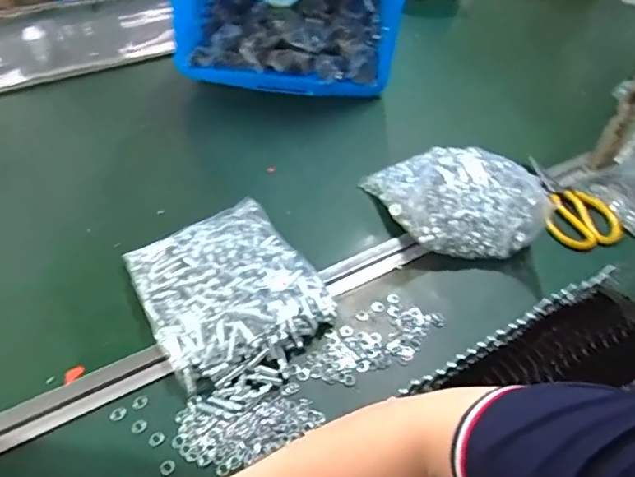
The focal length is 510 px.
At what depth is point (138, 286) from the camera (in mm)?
620

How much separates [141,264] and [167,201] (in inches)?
7.75

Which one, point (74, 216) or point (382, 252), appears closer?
point (382, 252)

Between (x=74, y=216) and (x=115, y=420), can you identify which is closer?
(x=115, y=420)

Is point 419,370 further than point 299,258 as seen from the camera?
No

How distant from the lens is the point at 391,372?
580 millimetres

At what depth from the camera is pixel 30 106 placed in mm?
935

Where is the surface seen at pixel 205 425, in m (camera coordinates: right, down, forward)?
(-0.115, 0.191, 0.525)

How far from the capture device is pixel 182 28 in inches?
35.38

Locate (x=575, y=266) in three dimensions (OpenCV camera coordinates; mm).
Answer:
(351, 39, 700)

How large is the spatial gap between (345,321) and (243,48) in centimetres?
56.5

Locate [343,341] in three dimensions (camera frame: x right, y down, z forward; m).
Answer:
(0.030, 0.120, 0.600)

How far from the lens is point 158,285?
0.612 m

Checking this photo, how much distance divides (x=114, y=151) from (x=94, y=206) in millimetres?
118

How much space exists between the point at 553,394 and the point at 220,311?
1.197 ft

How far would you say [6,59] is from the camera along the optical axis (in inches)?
38.23

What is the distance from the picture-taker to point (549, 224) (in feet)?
2.420

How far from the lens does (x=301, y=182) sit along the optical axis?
2.603 feet

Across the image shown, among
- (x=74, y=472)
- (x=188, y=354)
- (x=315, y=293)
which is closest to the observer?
(x=74, y=472)

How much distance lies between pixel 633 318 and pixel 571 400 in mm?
394

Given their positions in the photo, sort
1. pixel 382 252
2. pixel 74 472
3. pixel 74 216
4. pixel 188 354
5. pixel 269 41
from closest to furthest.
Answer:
pixel 74 472 < pixel 188 354 < pixel 382 252 < pixel 74 216 < pixel 269 41

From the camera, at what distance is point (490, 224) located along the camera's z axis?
2.258ft

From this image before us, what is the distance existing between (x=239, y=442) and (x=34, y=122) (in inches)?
28.21
